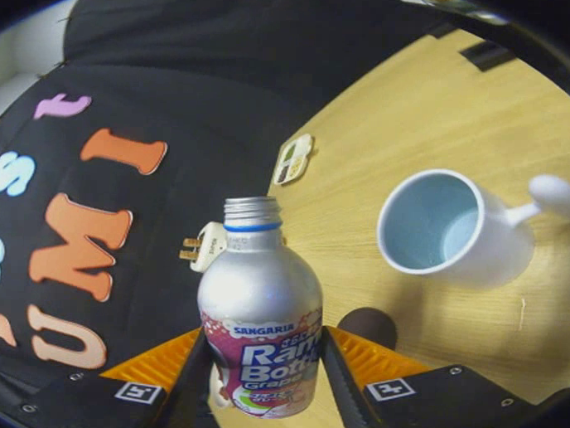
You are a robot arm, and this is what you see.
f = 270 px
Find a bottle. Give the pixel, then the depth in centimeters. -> (260, 310), 10 cm
